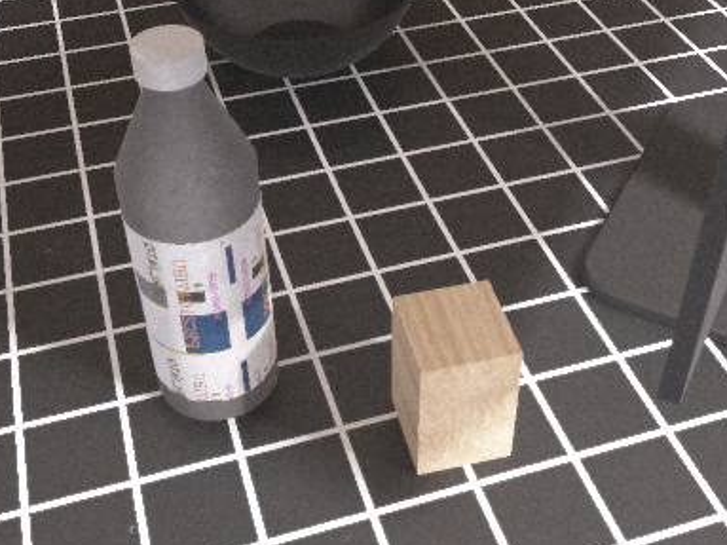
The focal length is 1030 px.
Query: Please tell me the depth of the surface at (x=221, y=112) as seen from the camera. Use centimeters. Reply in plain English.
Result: That's 43.6 cm.
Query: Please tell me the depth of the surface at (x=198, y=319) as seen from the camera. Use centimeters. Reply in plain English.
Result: That's 47.9 cm.
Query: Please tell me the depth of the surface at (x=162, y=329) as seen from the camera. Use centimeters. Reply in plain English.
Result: That's 49.1 cm.
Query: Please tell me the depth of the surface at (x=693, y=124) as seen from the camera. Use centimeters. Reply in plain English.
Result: That's 69.4 cm.
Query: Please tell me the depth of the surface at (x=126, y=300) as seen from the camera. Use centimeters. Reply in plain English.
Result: That's 59.4 cm.
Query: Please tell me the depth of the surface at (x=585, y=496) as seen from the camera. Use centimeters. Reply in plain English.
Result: That's 49.4 cm.
